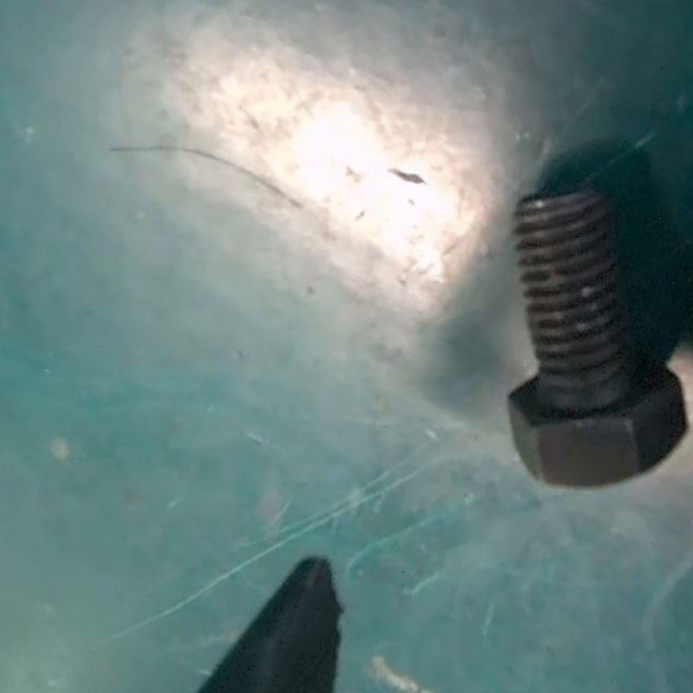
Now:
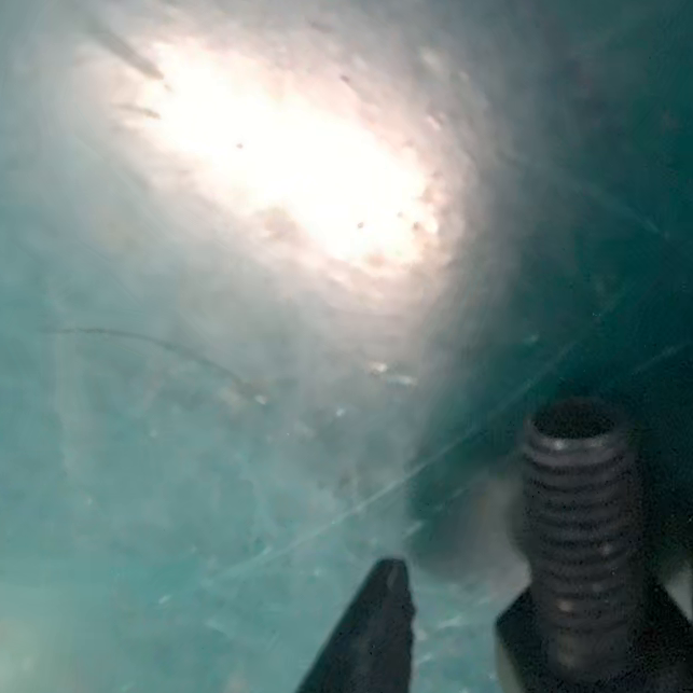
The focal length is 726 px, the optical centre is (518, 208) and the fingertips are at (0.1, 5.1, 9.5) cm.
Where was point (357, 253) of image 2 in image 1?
[370, 64]
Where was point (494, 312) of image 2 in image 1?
[489, 112]
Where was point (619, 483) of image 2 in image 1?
[595, 232]
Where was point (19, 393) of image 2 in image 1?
[89, 212]
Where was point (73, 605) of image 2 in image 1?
[131, 421]
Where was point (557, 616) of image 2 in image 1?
[549, 361]
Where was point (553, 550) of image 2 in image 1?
[539, 301]
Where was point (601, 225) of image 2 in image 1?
[578, 25]
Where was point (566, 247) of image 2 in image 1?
[549, 48]
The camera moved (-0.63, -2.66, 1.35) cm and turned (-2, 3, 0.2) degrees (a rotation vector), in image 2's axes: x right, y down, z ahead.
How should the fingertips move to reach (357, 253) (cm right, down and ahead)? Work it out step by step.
Match in image 1: (370, 64)
Lens distortion: small
With the camera's turn undone = (370, 64) rotated by (2, -3, -0.2) degrees = (328, 36)
Parallax in y = 36 - 253 = -217 px
Pixels from centre = 36 - 208 = -172 px
Depth = (focal length × move down - pixels from centre × move ahead) / parallax = (726 × (-2.66) - (-172) × 1.35) / (-217) = (-1931.16 - (-232.2)) / (-217) = -1698.96 / (-217) = 7.8 cm
Right of the camera = (x - centre x) × depth / focal length = (357 - 518) × 7.8 / 726 = -1.7 cm
Down from the camera = (y - centre y) × depth / focal length = (253 - 208) × 7.8 / 726 = 0.5 cm
Offset = (right, down, depth) - fingertips = (-1.7, 0.5, 7.8) - (0.1, 5.1, 9.5) = (-1.8, -4.6, -1.7) cm
Between the fingers? no
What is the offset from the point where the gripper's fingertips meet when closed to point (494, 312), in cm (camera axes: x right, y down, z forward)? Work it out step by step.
Match in image 1: (489, 112)
Lens distortion: small
With the camera's turn undone = (489, 112) rotated by (2, -3, -0.2) degrees = (450, 86)
Parallax in y = 86 - 312 = -226 px
Pixels from centre = 86 - 208 = -122 px
Depth = (focal length × move down - pixels from centre × move ahead) / parallax = (726 × (-2.66) - (-122) × 1.35) / (-226) = (-1931.16 - (-164.7)) / (-226) = -1766.46 / (-226) = 7.8 cm
Right of the camera = (x - centre x) × depth / focal length = (494 - 518) × 7.8 / 726 = -0.3 cm
Down from the camera = (y - centre y) × depth / focal length = (312 - 208) × 7.8 / 726 = 1.1 cm
Offset = (right, down, depth) - fingertips = (-0.3, 1.1, 7.8) - (0.1, 5.1, 9.5) = (-0.4, -4.0, -1.7) cm
Between the fingers? no
